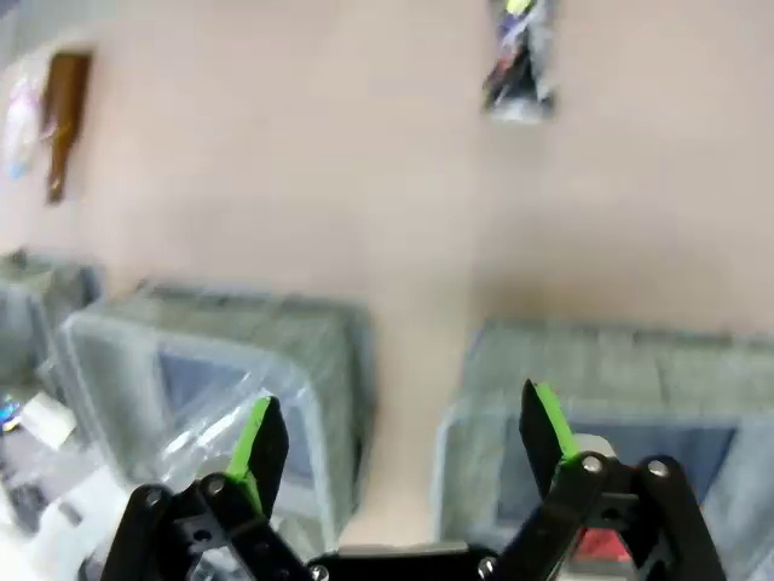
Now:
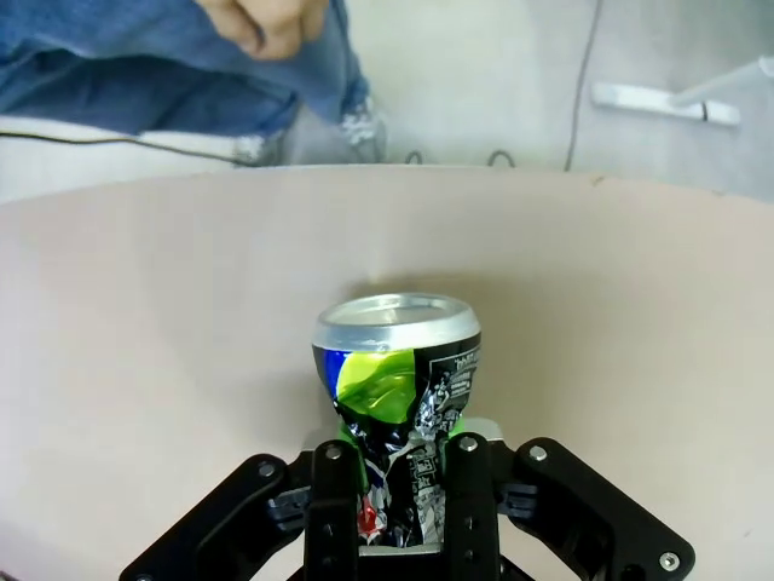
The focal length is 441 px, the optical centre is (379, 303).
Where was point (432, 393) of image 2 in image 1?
out of view
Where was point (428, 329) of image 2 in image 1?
out of view
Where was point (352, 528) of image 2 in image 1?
on the gripper
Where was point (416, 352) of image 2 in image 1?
out of view
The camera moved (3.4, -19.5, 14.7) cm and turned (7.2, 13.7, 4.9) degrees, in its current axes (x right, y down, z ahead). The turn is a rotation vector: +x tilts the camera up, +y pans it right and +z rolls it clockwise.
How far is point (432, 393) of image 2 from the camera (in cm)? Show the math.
In image 1: out of view, so can't triangulate
Depth by eye ≈ 10.7 cm
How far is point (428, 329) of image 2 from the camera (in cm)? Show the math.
In image 1: out of view, so can't triangulate
Depth by eye ≈ 10.7 cm
